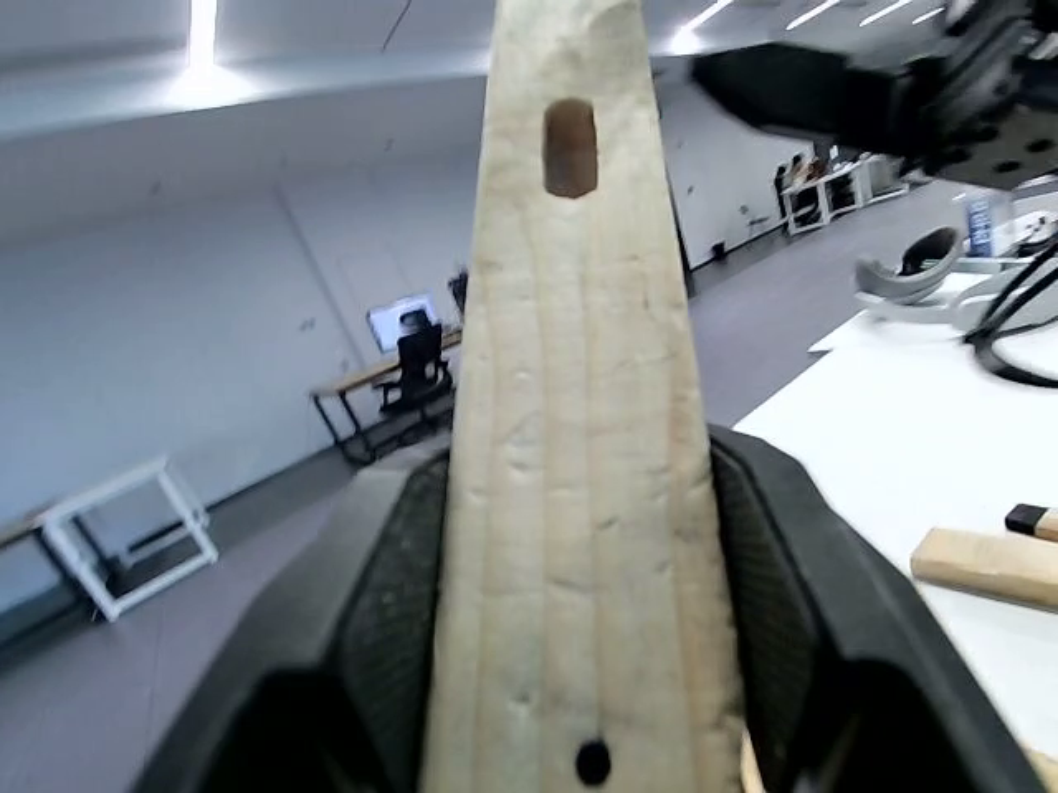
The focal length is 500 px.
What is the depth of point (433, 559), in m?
0.073
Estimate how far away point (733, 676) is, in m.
0.065
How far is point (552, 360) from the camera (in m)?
0.084
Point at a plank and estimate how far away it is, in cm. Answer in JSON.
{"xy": [1012, 569], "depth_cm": 30.5}
